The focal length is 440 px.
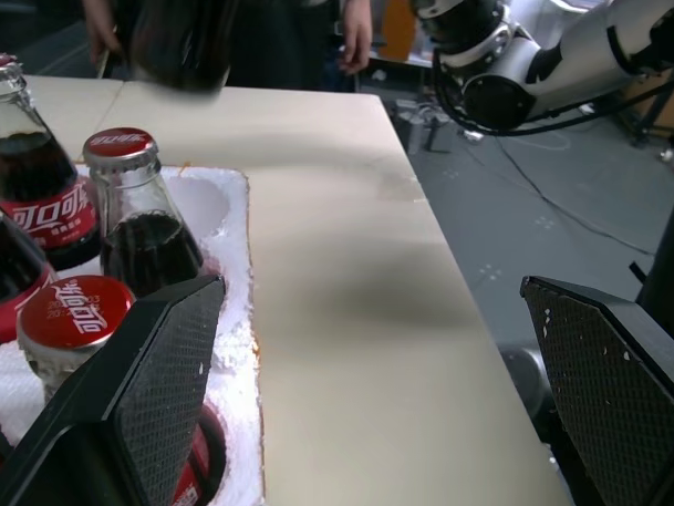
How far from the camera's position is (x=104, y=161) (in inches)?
6.62

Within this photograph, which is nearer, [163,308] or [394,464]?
[163,308]

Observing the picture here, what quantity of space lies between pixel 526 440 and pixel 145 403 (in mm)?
293

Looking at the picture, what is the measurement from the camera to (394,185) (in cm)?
52.1

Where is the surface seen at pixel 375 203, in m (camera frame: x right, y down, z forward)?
(0.043, -0.055, 0.485)

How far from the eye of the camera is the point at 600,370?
74 mm

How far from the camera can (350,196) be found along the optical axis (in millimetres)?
488

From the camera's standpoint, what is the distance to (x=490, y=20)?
37.0 centimetres

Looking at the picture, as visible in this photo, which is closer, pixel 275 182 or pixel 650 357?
pixel 650 357

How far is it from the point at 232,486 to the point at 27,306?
0.097m

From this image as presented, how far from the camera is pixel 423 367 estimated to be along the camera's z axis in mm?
324

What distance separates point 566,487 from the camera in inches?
10.54

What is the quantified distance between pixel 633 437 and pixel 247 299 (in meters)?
0.185

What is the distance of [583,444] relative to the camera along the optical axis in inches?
3.12

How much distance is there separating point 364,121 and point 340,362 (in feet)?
1.520

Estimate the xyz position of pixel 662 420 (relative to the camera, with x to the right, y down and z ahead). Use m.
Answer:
(0.046, 0.024, 0.061)

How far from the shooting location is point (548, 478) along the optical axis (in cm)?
27.1

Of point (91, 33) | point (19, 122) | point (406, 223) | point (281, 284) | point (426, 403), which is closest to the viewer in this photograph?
point (19, 122)

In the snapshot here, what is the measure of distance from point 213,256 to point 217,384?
0.085m

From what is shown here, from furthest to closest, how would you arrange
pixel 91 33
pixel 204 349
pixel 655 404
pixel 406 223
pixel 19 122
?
1. pixel 91 33
2. pixel 406 223
3. pixel 19 122
4. pixel 204 349
5. pixel 655 404

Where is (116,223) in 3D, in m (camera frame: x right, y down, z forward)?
(-0.094, -0.013, 0.186)

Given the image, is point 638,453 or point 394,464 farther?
point 394,464

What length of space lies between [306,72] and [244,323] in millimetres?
756
